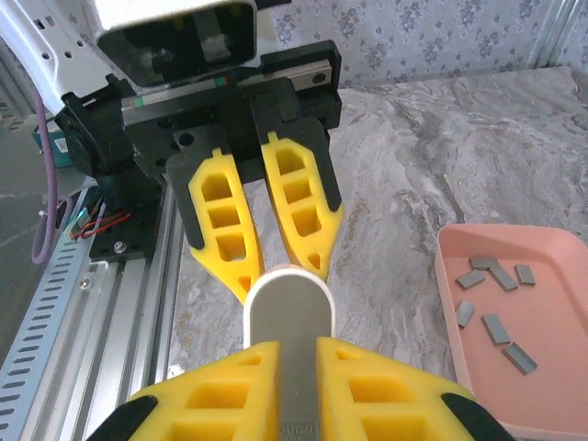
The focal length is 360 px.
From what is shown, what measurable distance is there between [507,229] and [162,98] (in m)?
0.335

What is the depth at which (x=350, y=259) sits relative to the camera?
1.255 feet

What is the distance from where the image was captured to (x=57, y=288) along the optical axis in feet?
1.236

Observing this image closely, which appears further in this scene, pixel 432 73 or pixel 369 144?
pixel 432 73

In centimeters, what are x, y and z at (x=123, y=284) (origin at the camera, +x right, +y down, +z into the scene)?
(-18.1, 6.7, 37.7)

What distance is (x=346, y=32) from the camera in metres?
0.658

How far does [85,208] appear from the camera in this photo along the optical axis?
0.440 m

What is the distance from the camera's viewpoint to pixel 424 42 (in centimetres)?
69.3

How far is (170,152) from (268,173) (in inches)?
1.98

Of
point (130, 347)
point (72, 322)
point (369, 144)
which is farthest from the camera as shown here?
point (369, 144)

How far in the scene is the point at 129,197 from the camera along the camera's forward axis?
425 millimetres

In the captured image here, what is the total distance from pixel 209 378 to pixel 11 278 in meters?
0.431

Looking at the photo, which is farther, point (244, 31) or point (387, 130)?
point (387, 130)

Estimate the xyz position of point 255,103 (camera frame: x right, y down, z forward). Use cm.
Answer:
(-1.6, -4.8, 14.6)

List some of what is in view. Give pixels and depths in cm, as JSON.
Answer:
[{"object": "stapler", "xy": [289, 308], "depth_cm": 10.4}]

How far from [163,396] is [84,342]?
32.7cm

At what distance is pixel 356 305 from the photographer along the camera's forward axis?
343 millimetres

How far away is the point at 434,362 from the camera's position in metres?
0.300
